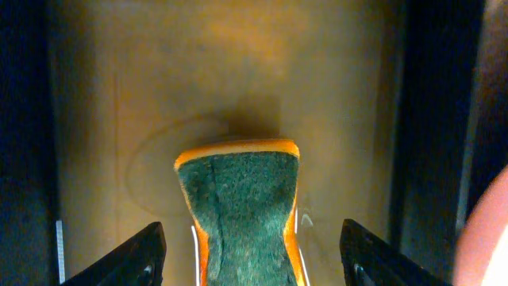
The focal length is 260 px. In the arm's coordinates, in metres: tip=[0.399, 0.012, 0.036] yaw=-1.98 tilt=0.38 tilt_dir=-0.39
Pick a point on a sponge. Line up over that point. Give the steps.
Sponge: at (236, 175)
Where the gripper would land: (252, 219)
Offset right in the picture ≈ -0.007 m
Offset up in the picture ≈ 0.020 m
Picture right, in the arm's axes = (cos(yaw), sin(yaw)) = (cos(-1.98), sin(-1.98)) = (-0.398, -0.917)
Picture up, in the arm's axes = (-sin(yaw), cos(yaw)) = (0.917, -0.398)
Move = offset right * picture right + offset up * picture up = -0.007 * (-0.398, -0.917) + 0.020 * (0.917, -0.398) = (0.021, -0.002) m
New position = tip + move = (0.399, 0.012) + (0.021, -0.002) = (0.420, 0.010) m
Length of the move = sqrt(0.021^2 + (-0.002)^2) = 0.021 m
Lined up to begin with (within 0.02 m)? 0.021 >= 0.02, so no
